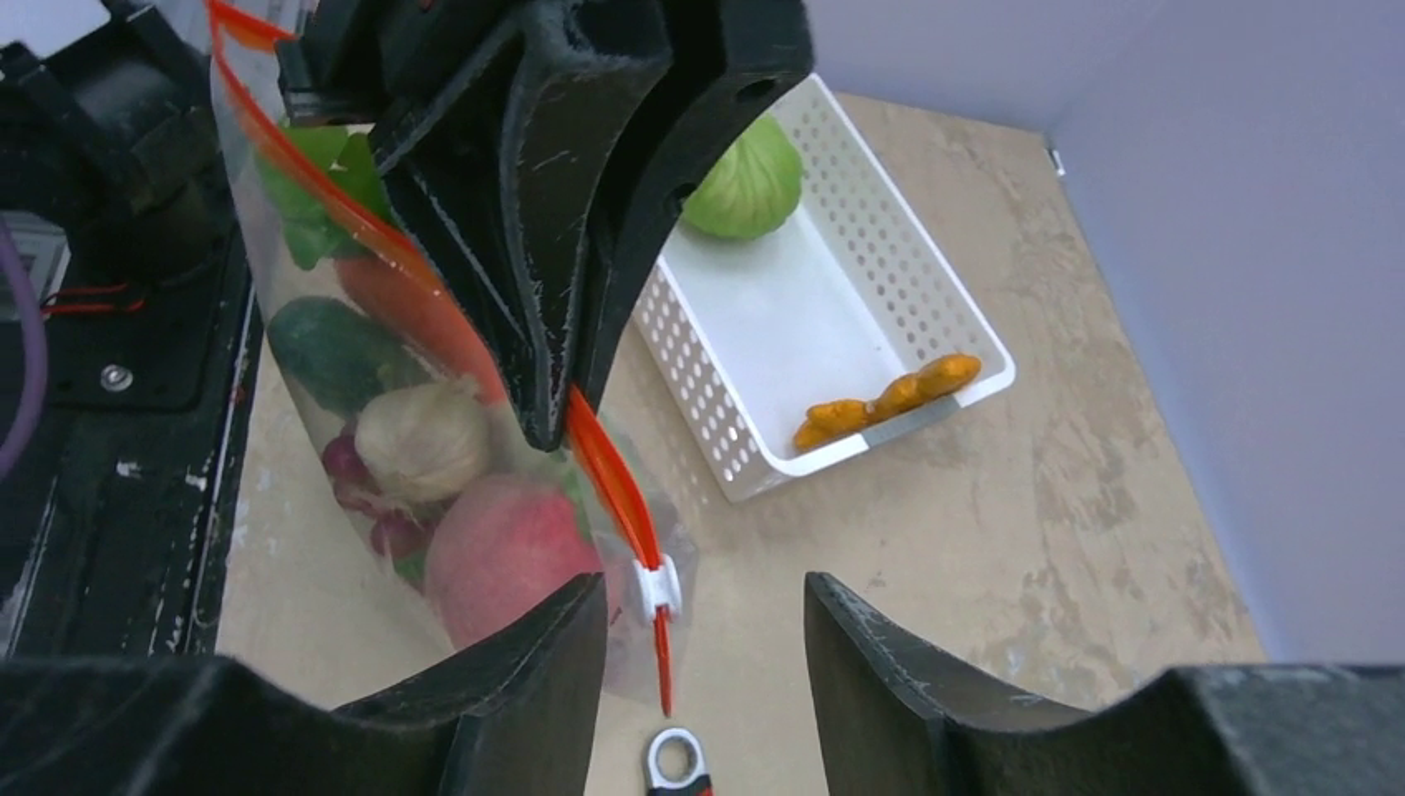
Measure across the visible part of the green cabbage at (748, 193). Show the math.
Physical size ≈ 8.3 cm
Opposite edges: (712, 235), (790, 145)
Size in pixels = sqrt((790 - 712)^2 + (235 - 145)^2) = 119 px
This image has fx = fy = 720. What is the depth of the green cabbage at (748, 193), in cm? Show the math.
Depth = focal length * physical size / size in pixels = 720 * 8.3 / 119 = 50.2 cm
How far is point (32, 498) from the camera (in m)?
0.34
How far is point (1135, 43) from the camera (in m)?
0.71
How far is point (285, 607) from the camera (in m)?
0.36
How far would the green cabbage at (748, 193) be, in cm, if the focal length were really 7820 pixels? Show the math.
Depth = focal length * physical size / size in pixels = 7820 * 8.3 / 119 = 545.4 cm
